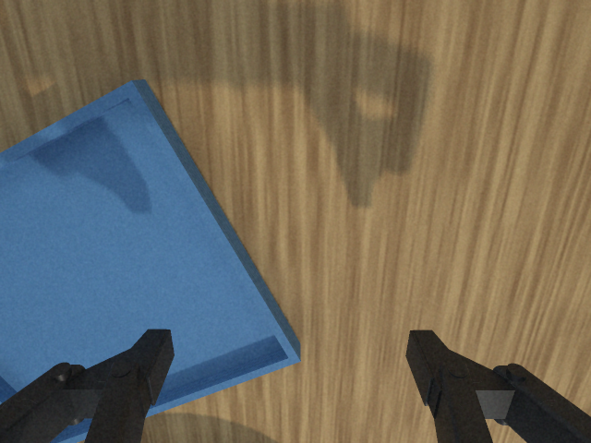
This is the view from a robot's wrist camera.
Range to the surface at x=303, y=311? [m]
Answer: Relative to the camera, the surface at x=303, y=311 sits at a depth of 0.152m.
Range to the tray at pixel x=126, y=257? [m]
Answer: Relative to the camera, the tray at pixel x=126, y=257 sits at a depth of 0.139m.
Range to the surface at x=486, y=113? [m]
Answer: Relative to the camera, the surface at x=486, y=113 sits at a depth of 0.121m.
